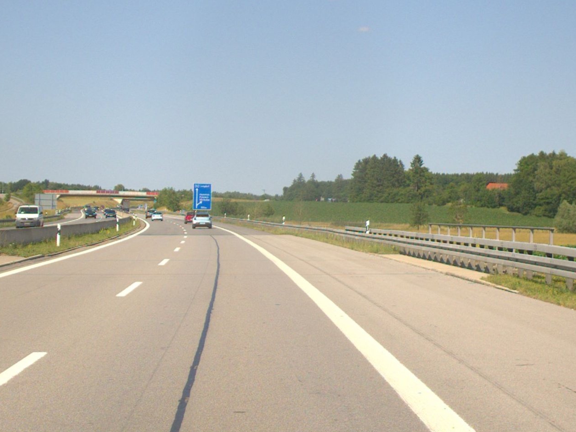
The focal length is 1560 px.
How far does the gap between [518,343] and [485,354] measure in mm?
1515

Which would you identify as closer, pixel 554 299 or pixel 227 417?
pixel 227 417

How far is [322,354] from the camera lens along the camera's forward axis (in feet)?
54.9

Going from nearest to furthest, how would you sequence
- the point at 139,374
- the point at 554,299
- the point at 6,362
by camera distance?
the point at 139,374 < the point at 6,362 < the point at 554,299

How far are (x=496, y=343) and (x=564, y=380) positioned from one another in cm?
401

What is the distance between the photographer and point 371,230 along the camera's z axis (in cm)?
7216

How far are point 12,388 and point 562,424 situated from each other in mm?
4884

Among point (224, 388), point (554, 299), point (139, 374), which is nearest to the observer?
point (224, 388)

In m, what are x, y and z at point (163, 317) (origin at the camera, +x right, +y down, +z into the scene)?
(-1.81, 1.47, 22.72)

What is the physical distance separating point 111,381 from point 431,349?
184 inches

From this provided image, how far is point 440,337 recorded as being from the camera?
1910cm

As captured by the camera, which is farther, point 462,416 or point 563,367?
point 563,367

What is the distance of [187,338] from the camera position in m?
19.0

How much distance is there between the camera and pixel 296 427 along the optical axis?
436 inches

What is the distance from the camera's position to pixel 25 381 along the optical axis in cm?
1403

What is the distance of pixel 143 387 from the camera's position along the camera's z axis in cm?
1359

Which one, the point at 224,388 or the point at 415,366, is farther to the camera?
the point at 415,366

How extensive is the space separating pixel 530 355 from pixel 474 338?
2.35 metres

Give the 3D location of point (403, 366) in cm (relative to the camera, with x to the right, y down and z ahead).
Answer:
(116, 151, 1573)

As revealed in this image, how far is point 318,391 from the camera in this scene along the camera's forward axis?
525 inches

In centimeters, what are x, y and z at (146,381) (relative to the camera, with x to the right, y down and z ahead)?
(-129, 149, 1417)

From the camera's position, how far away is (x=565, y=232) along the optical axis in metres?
35.4

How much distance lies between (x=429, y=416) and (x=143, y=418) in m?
2.14
